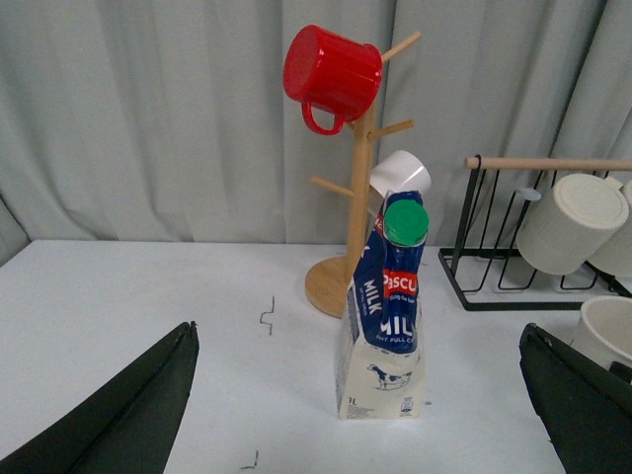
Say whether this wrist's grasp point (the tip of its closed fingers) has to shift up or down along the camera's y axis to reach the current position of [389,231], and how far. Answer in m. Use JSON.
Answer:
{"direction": "up", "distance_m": 0.029}

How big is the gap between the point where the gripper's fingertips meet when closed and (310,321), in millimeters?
382

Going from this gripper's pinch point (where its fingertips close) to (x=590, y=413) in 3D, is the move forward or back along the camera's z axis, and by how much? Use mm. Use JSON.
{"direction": "back", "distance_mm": 24}

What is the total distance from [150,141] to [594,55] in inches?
21.72

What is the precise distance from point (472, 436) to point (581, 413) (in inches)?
12.39

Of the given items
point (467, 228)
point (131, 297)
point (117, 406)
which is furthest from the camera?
point (467, 228)

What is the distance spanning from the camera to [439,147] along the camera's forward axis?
1.692 ft

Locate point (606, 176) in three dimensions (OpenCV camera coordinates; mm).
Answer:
(378, -87, 507)

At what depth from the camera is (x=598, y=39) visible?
17.61 inches

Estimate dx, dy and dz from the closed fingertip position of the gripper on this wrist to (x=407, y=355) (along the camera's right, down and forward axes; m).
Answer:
(0.058, 0.061, 0.185)

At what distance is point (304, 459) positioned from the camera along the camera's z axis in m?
0.329

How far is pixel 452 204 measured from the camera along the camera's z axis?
0.573m

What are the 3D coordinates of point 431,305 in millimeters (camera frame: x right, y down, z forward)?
(148, 80, 507)

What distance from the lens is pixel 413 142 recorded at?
0.508 metres

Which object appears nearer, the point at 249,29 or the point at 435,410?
the point at 435,410

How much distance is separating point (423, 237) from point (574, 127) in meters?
0.386

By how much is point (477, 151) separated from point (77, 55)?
504 mm

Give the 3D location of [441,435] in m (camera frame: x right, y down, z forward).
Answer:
(0.112, 0.172, 0.349)

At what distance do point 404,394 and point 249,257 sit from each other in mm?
329

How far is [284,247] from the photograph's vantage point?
24.46 inches

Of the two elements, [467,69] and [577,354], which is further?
[467,69]

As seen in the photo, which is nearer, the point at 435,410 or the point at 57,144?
the point at 435,410

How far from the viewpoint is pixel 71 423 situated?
0.217 ft

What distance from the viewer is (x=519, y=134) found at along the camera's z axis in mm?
509

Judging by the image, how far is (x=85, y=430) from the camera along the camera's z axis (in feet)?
0.213

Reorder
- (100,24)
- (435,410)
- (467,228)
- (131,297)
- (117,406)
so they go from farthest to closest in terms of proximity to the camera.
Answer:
(467,228) > (131,297) > (100,24) > (435,410) > (117,406)

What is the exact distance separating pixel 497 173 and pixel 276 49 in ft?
1.043
